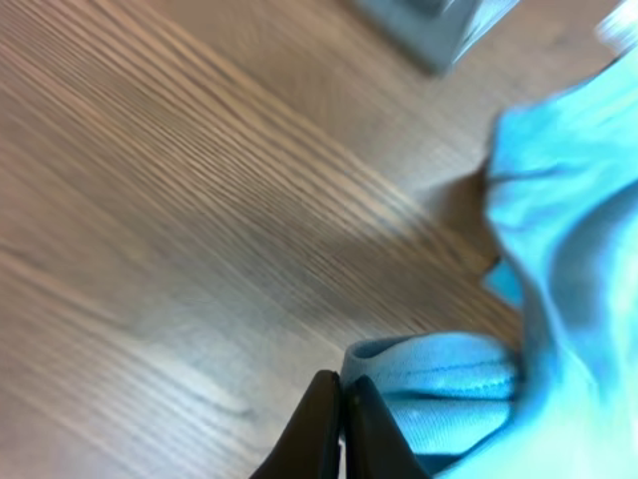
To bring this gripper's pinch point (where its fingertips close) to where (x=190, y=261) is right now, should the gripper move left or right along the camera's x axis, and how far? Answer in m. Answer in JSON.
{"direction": "left", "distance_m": 0.080}

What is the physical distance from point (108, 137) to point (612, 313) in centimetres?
30.2

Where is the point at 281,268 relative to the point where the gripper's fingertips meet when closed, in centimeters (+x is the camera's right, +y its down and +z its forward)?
(-2.7, -1.7, 16.2)

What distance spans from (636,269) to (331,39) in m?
0.21

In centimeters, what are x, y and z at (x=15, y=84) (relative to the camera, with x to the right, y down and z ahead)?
(-17.0, -8.7, 25.2)

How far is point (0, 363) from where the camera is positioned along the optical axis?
27.7 centimetres

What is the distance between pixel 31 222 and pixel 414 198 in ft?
0.74

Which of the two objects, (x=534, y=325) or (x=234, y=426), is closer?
(x=534, y=325)

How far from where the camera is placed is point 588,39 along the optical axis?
22.5 cm

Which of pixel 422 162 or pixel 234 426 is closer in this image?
pixel 422 162

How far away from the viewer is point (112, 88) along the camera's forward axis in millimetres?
248

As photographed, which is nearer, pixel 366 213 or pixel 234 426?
pixel 366 213

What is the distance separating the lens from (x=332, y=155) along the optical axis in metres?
0.24

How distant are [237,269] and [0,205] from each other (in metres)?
0.14

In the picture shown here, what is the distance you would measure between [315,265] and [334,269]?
0.01 meters

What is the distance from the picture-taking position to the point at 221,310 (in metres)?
0.26

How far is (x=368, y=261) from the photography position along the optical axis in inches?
9.93

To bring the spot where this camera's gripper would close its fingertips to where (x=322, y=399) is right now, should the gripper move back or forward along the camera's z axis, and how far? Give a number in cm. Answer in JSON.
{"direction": "back", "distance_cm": 1.7}

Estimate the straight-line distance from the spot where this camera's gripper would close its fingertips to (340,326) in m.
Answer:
0.17

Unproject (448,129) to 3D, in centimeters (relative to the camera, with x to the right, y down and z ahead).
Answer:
(7.3, -6.1, 23.7)

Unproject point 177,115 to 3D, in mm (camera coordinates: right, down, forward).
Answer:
(-79, -70, 248)

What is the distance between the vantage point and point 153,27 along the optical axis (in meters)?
0.24

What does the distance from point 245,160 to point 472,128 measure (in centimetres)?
12.9

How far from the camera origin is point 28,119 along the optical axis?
0.26 metres

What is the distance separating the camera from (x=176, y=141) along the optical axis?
0.25 meters
